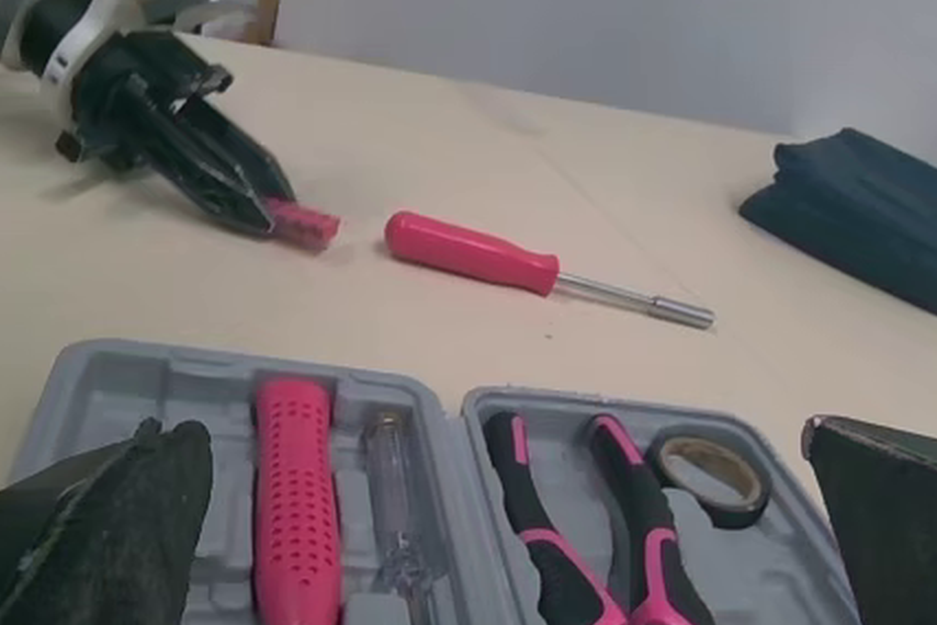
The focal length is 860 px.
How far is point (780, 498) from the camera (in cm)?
29.7
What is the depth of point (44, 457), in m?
0.222
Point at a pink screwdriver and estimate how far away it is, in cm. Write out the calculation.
Location: (418, 240)
Opposite edges: (387, 231), (714, 317)
Size in the image = sqrt((714 - 387)^2 + (317 - 231)^2) = 338 px
Actual size: about 17.4 cm
Depth = focal length * actual size / size in the image = 860 * 17.4 / 338 = 44.3 cm
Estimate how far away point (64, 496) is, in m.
0.070
